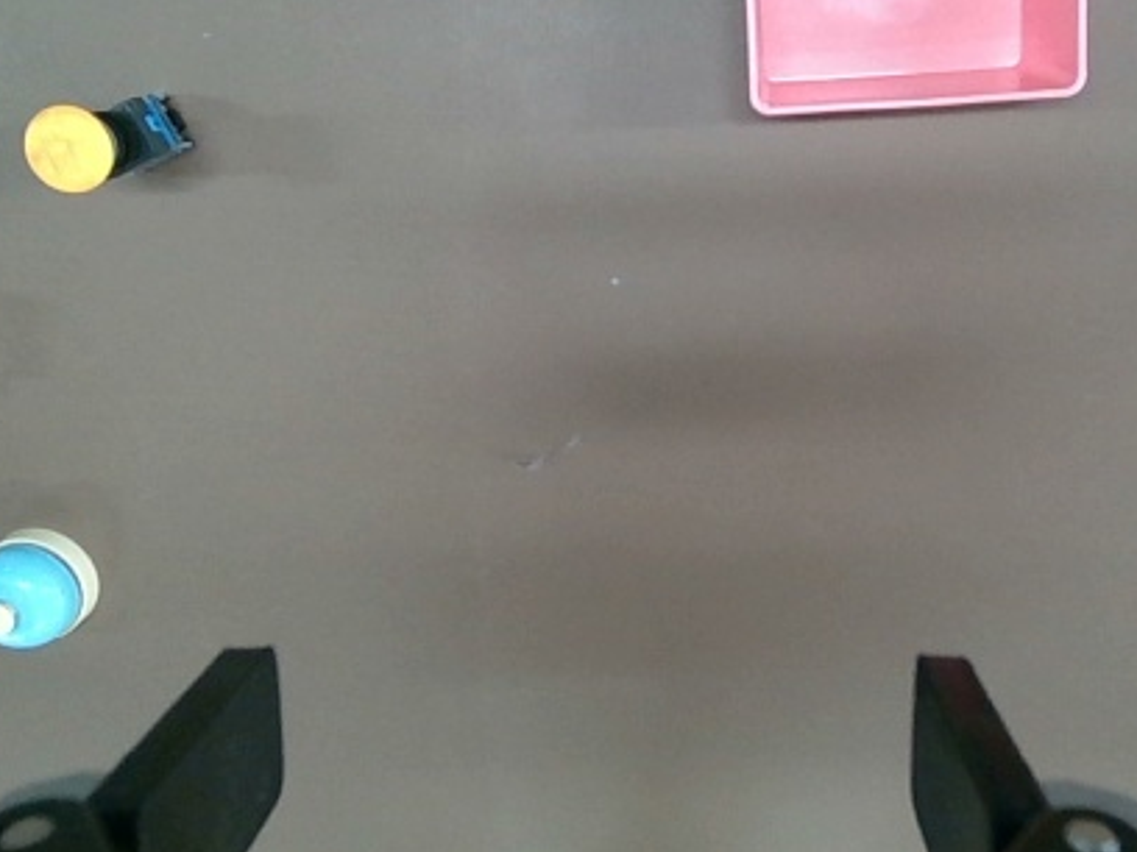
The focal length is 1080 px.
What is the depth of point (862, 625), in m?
0.602
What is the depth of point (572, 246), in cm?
55.6
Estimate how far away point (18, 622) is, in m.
0.577
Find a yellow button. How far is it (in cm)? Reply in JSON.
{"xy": [73, 148], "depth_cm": 47.4}
